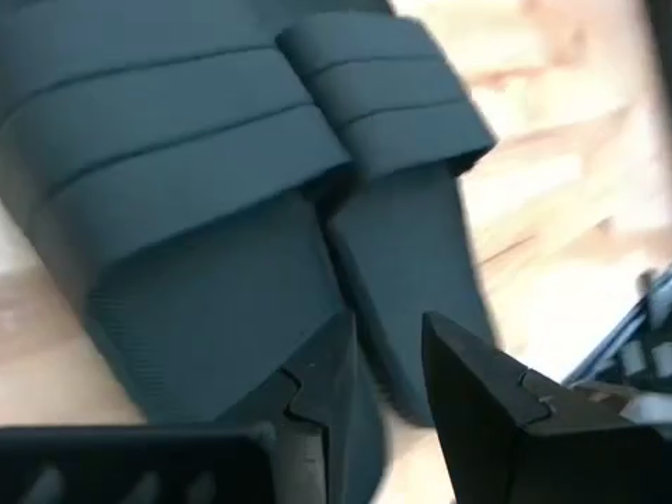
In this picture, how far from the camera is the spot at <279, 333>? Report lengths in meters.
0.167
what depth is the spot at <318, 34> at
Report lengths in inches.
6.4
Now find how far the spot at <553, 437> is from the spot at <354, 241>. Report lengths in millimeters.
145
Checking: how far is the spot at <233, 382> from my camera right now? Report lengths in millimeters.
154
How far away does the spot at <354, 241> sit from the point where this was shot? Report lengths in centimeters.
19.2
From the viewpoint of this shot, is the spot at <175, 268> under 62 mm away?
no
